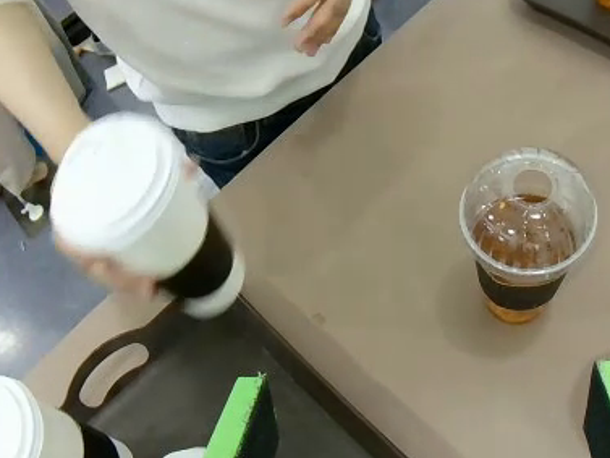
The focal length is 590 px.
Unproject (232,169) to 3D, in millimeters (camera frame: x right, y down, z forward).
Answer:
(-100, -82, 797)

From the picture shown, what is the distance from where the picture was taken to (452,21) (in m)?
0.658

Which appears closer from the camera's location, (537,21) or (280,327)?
(280,327)

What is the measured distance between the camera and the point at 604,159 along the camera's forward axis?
0.526 m

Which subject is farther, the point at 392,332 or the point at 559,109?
the point at 559,109

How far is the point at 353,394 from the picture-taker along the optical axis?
19.19 inches

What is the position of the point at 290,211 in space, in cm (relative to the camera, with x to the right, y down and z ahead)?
(-1.5, -1.8, 59.0)

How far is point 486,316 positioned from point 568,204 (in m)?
0.159

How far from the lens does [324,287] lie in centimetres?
54.1

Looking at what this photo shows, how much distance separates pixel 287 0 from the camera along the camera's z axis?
590 millimetres

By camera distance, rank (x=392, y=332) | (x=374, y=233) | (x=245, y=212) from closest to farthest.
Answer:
(x=392, y=332) → (x=374, y=233) → (x=245, y=212)

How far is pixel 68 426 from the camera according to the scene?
404mm

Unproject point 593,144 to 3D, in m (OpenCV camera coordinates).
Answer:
(0.289, -0.083, 0.537)

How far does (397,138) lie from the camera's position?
0.598m

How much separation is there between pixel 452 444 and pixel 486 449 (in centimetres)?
2.8

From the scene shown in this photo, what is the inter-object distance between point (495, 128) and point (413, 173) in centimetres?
10.0

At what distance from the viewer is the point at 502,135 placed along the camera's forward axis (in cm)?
56.9

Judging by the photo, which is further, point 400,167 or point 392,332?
point 400,167

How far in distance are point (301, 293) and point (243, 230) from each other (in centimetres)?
9.6

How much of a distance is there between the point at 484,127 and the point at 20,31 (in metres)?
0.472

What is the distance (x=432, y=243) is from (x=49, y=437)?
0.366 meters

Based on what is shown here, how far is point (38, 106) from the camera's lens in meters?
0.481

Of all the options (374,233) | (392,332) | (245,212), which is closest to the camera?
(392,332)
